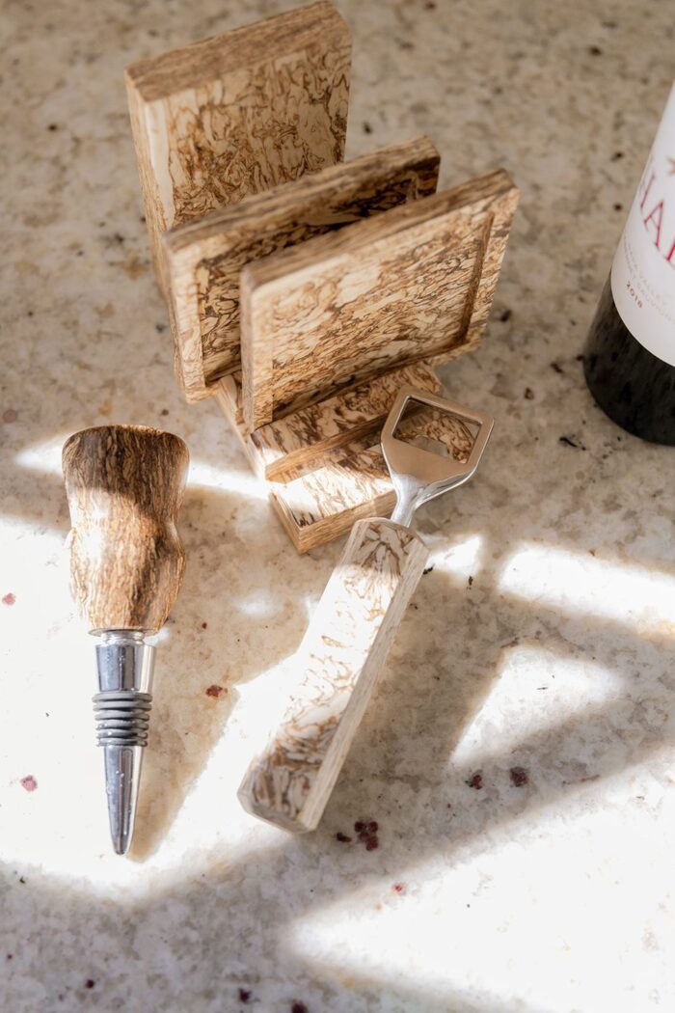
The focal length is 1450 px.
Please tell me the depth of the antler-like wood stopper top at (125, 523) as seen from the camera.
Close to 39.0 centimeters.
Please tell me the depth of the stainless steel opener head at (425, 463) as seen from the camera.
Close to 40.8 centimeters.
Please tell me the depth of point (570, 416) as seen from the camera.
Close to 45.5 centimeters.
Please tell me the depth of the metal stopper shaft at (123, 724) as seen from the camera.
Close to 38.6 centimeters.
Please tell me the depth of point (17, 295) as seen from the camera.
Close to 46.4 centimeters.
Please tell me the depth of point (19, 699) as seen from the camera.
Close to 41.2 centimeters.
